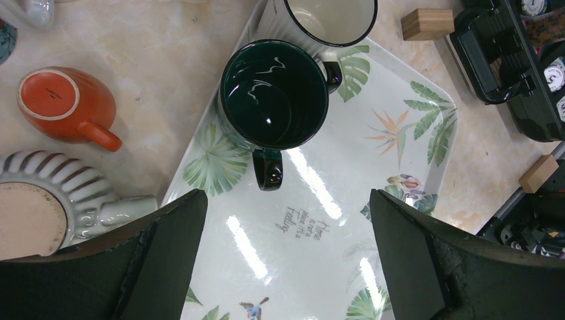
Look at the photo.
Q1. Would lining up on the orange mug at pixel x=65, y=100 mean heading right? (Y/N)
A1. N

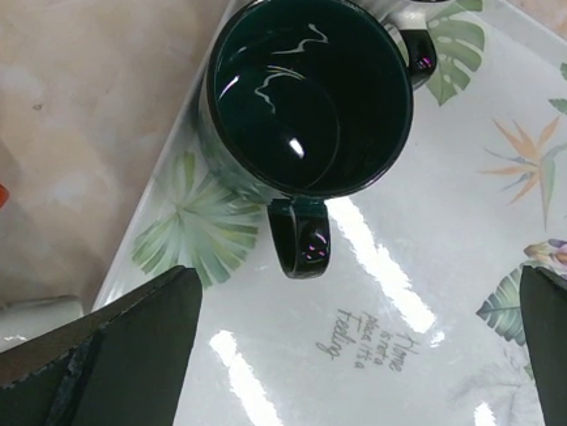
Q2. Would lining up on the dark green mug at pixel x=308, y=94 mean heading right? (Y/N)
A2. N

